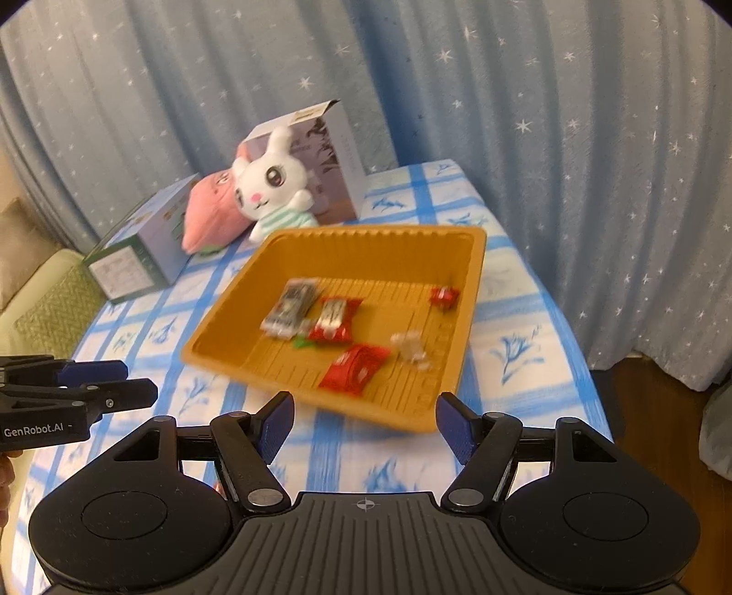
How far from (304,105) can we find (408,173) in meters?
0.246

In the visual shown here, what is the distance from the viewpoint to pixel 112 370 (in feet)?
0.660

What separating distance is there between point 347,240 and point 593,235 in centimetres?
58.4

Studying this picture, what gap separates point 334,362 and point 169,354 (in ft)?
0.916

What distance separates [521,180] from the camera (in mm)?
610

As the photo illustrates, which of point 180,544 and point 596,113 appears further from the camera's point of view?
point 596,113

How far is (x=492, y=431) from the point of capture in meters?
0.083

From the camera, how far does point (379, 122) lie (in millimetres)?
602

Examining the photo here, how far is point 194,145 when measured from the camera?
76.0 cm

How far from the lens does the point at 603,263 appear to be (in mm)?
698

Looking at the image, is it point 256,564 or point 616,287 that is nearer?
point 256,564

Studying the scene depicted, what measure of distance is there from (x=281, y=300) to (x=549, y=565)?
386 millimetres

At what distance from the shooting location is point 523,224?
68.3 centimetres

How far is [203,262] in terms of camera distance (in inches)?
23.37

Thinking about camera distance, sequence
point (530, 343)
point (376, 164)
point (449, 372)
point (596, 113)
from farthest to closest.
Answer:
point (376, 164) → point (596, 113) → point (530, 343) → point (449, 372)

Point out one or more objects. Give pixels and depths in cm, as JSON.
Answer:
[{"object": "tray", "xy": [330, 403], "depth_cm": 24.0}]

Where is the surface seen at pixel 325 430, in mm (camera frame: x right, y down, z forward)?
(-36, 102, 298)

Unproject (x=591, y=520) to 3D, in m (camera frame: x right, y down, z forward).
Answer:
(0.041, 0.036, 0.043)
